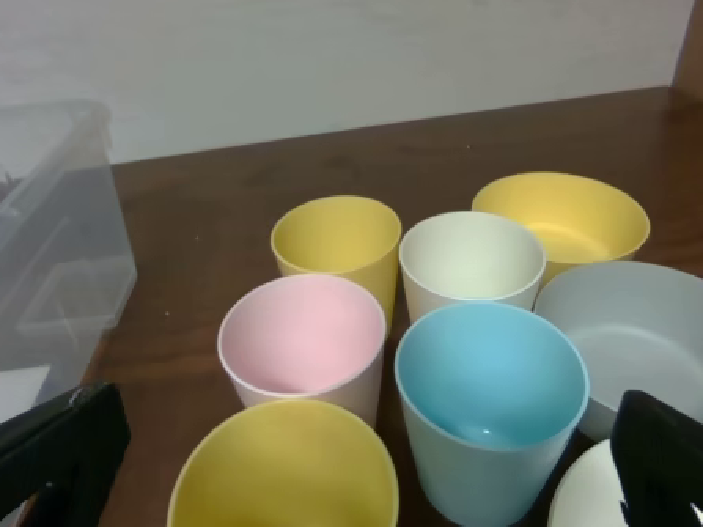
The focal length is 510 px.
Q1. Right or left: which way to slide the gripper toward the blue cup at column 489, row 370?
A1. right

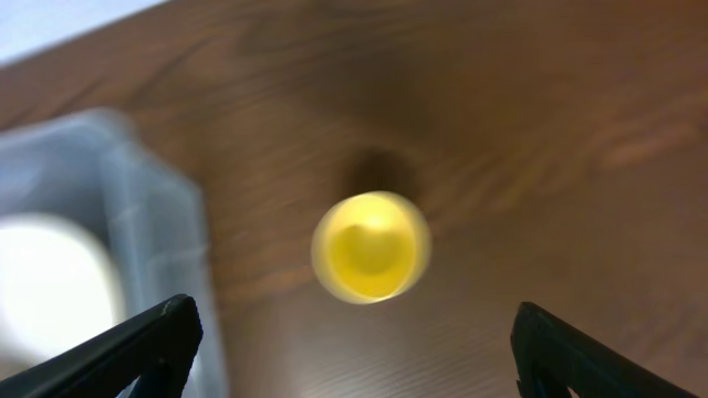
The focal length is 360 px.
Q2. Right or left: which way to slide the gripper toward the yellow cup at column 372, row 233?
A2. right

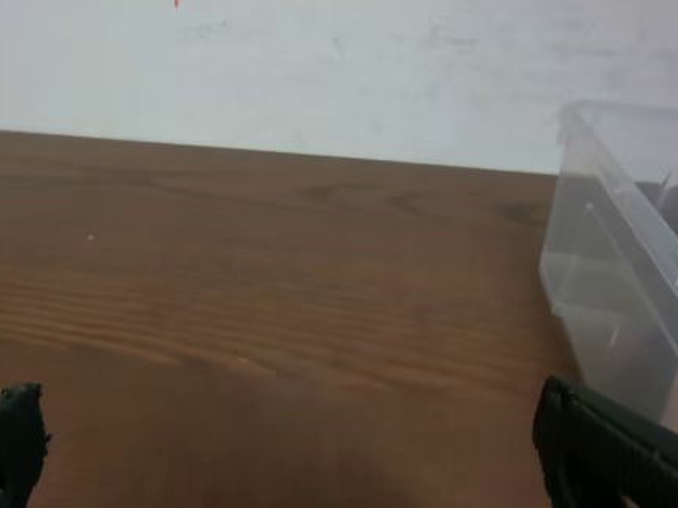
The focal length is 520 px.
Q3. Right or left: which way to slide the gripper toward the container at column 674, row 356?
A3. right

